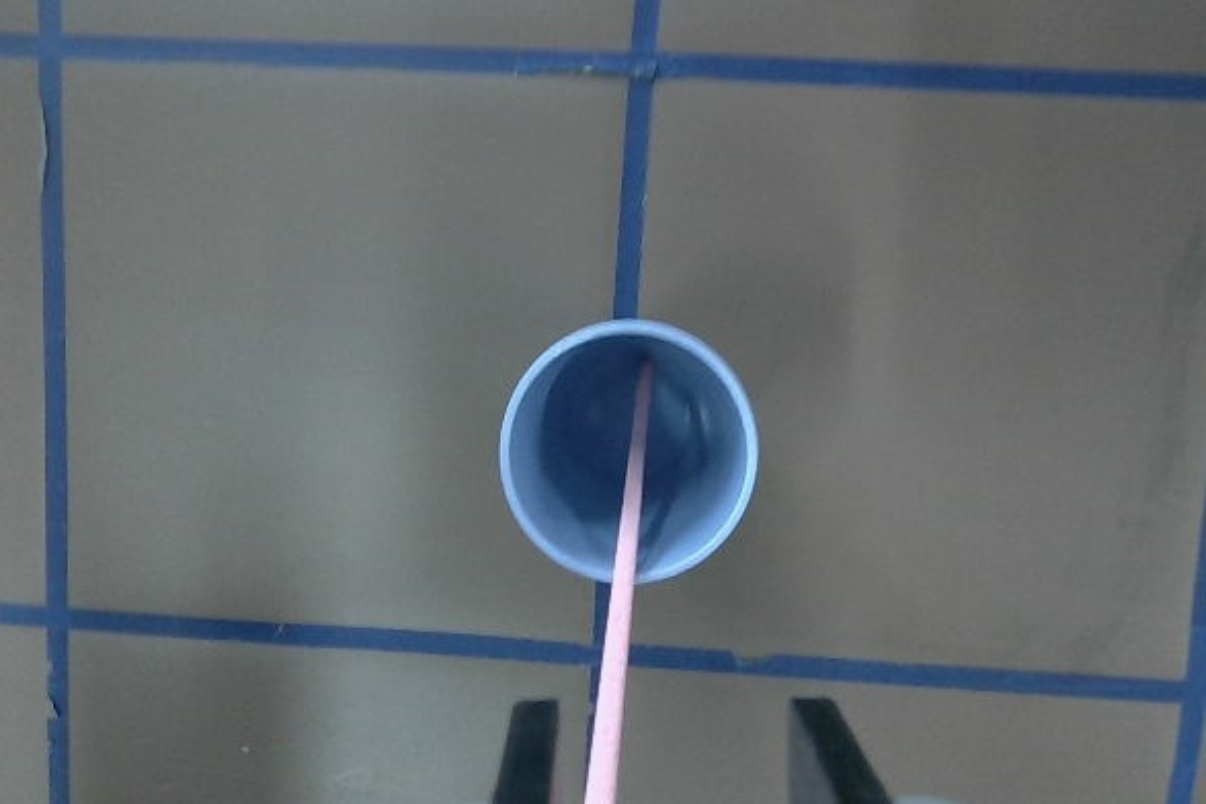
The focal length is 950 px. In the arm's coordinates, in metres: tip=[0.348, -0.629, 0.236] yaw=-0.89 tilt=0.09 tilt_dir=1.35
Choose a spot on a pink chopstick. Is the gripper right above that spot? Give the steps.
Pink chopstick: pixel (630, 515)
Spot straight below the gripper: (668, 580)
Gap right in the picture ≈ -0.012 m
Gap up in the picture ≈ 0.016 m
Picture right, in the arm's axes = (cos(yaw), sin(yaw)) = (cos(-0.89), sin(-0.89)) = (0.629, -0.777)
Picture up, in the arm's axes = (-sin(yaw), cos(yaw)) = (0.777, 0.629)
Move = gap right · picture right + gap up · picture up = -0.012 · (0.629, -0.777) + 0.016 · (0.777, 0.629) = (0.005, 0.019) m
Target = tip + move = (0.348, -0.629) + (0.005, 0.019) = (0.353, -0.610) m
Length of the move = √(0.005² + 0.019²) = 0.01965 m
Lined up (within 0.02 m)? 0.01965 < 0.02, so yes
